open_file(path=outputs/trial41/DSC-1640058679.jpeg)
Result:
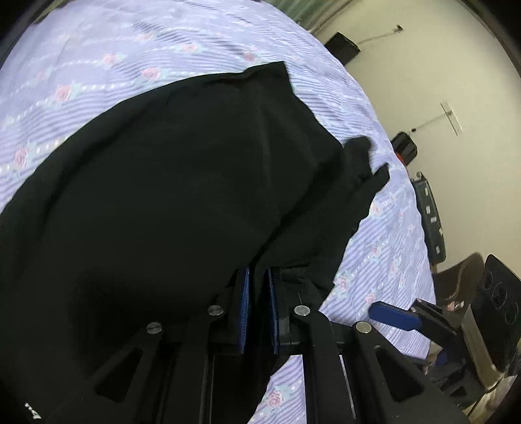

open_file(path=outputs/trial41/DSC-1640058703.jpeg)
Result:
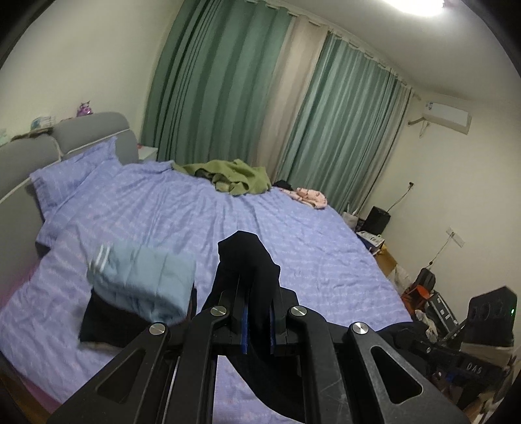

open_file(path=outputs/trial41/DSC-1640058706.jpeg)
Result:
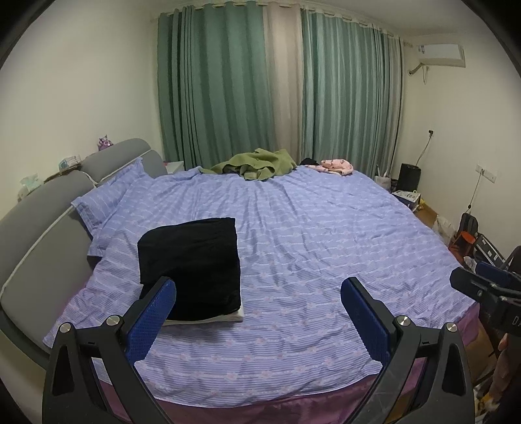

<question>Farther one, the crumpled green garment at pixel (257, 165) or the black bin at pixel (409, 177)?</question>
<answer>black bin</answer>
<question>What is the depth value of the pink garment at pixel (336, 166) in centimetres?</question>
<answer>169.3</answer>
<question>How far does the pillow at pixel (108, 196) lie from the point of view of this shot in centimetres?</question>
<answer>86.2</answer>
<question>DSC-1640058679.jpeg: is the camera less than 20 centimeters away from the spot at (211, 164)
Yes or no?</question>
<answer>Yes</answer>
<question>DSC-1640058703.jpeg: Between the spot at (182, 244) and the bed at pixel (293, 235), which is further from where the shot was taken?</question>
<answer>bed at pixel (293, 235)</answer>
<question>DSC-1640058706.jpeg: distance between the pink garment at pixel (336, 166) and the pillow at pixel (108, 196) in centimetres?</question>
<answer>177.9</answer>
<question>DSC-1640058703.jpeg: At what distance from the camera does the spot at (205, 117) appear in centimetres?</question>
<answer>201.8</answer>
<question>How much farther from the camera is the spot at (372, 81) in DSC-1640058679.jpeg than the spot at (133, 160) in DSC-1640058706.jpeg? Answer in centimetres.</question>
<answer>22.4</answer>
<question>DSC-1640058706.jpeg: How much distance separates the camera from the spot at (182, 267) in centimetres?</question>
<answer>41.5</answer>
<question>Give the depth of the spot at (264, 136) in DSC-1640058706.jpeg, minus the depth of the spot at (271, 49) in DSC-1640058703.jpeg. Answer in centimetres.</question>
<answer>69.6</answer>
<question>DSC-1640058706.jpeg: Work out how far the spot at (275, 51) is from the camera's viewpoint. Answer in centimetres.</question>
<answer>170.0</answer>
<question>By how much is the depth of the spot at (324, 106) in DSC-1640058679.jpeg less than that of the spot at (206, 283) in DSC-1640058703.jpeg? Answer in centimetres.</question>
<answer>42.1</answer>
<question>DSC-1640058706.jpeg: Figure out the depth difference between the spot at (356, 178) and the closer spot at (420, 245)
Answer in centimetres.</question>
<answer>79.7</answer>
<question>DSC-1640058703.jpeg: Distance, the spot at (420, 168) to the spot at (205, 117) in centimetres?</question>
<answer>298.1</answer>
